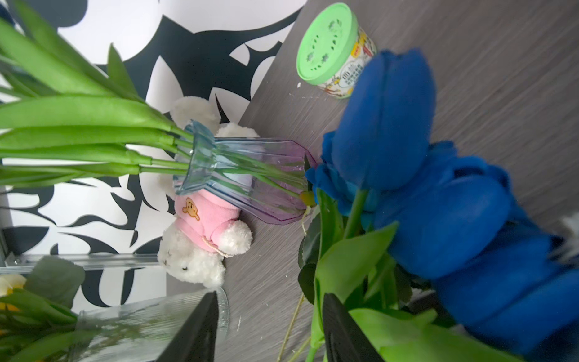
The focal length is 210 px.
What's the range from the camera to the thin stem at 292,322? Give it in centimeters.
About 24.0 centimetres.
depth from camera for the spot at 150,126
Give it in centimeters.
Depth: 16.3 centimetres.
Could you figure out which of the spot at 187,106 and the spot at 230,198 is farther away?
My answer is the spot at 187,106.
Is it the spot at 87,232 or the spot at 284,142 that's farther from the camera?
The spot at 87,232, it's more distant.
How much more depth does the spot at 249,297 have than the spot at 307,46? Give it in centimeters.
by 8.9 centimetres
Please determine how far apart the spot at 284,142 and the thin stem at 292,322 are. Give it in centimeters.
approx 19.2 centimetres
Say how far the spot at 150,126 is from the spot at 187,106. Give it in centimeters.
It's about 17.4 centimetres.
